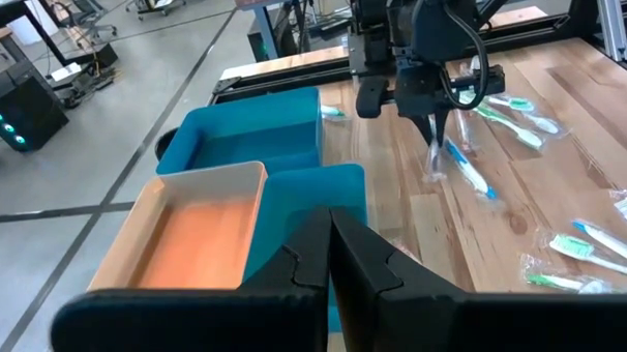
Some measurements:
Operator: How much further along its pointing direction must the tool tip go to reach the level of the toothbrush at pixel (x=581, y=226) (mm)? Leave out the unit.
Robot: 211
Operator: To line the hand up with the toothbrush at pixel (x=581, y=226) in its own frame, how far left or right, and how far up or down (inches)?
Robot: 11.2 right / 4.7 down
